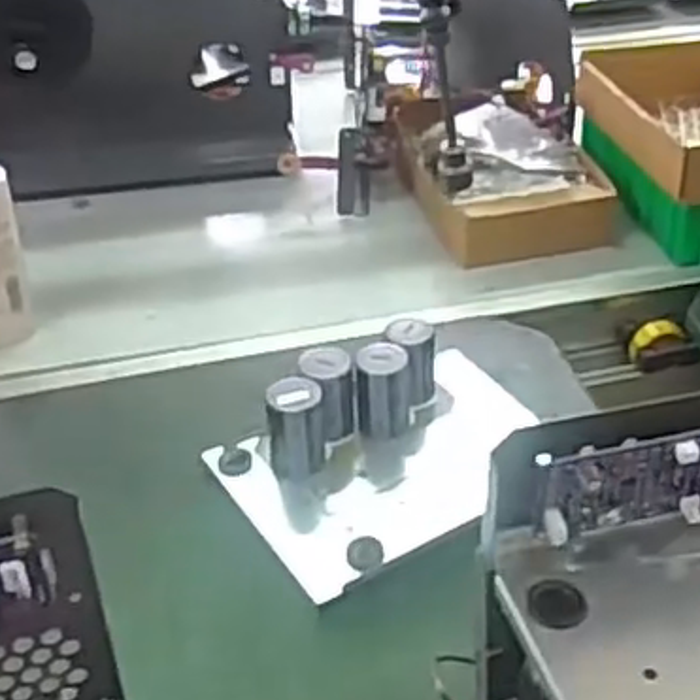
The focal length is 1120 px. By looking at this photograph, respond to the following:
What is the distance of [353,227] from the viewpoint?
0.982 meters

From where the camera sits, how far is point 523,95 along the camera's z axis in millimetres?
1039

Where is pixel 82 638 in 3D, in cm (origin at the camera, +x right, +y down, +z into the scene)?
(-11.3, 12.2, 50.6)

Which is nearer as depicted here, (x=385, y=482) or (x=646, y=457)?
(x=646, y=457)

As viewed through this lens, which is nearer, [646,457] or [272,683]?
[646,457]

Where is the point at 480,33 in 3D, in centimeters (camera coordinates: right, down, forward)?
(13.2, -32.3, 112.0)

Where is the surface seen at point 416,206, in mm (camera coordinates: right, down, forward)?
(59, -128, 994)

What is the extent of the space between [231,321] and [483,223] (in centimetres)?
21.7

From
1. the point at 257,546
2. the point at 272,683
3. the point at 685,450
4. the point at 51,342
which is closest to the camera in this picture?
the point at 685,450

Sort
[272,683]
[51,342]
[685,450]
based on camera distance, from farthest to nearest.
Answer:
[51,342]
[272,683]
[685,450]

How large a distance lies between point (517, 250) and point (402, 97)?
0.225m

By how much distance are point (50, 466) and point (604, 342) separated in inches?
16.80

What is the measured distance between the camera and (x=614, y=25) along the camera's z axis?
52.44 inches

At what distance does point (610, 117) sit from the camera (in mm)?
915

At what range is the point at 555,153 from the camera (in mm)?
983

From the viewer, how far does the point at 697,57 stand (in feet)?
3.317

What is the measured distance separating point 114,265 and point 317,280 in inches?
6.73

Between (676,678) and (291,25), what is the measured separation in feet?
2.593

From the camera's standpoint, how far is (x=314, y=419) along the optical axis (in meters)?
0.696

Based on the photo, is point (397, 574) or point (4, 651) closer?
point (4, 651)

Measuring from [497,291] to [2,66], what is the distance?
45.9cm

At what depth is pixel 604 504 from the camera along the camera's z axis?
1.562ft

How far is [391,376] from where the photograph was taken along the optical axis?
0.715m
